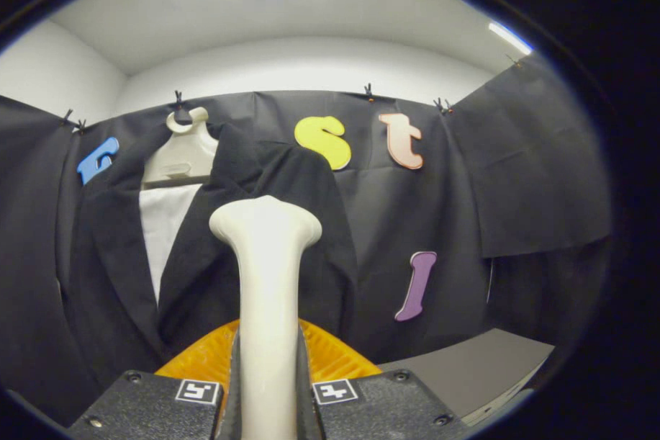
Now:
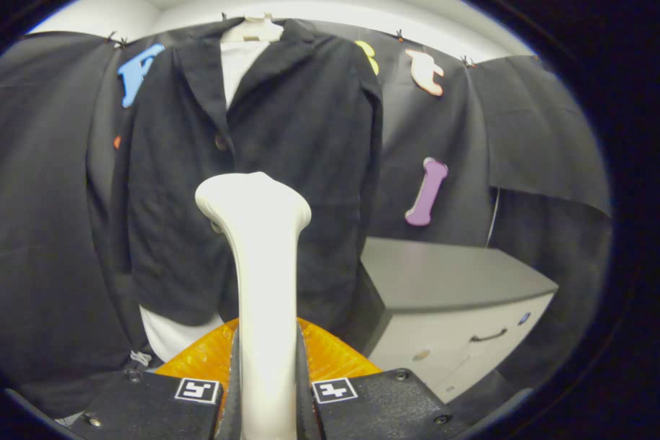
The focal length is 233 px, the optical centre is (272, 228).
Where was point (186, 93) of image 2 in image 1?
[106, 278]
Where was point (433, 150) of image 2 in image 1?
[419, 240]
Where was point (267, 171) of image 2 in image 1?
hidden
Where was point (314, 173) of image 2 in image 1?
hidden
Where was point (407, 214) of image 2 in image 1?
[396, 315]
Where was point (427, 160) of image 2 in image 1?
[413, 255]
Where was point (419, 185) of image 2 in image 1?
[408, 284]
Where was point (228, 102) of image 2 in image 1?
[152, 303]
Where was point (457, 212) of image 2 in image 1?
[448, 298]
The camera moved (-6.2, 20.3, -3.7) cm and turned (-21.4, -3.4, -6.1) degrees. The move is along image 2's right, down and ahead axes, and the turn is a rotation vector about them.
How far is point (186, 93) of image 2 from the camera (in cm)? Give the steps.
Match in image 1: (106, 278)
Lens distortion: too large to triangulate
Depth by eye ≈ 28.5 cm
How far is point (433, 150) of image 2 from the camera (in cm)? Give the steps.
Match in image 1: (419, 240)
Lens distortion: too large to triangulate
Depth by eye ≈ 68.9 cm
